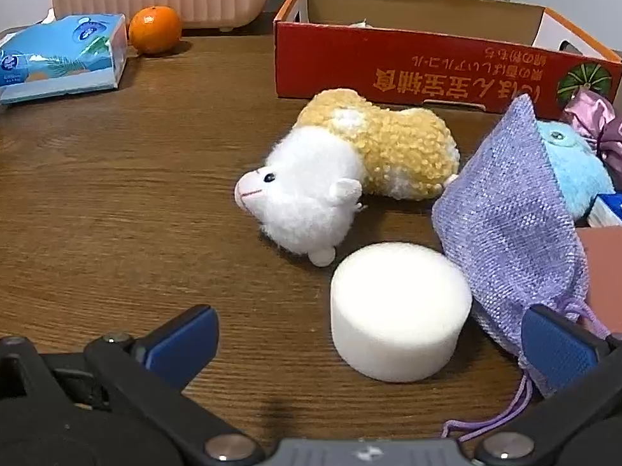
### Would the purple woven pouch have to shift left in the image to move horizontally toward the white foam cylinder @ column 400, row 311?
yes

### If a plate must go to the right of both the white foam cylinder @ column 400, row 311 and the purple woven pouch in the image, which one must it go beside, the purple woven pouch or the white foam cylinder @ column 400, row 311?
the purple woven pouch

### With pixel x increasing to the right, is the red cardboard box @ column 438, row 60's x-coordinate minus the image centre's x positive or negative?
positive

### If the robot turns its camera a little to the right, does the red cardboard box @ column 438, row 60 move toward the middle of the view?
yes

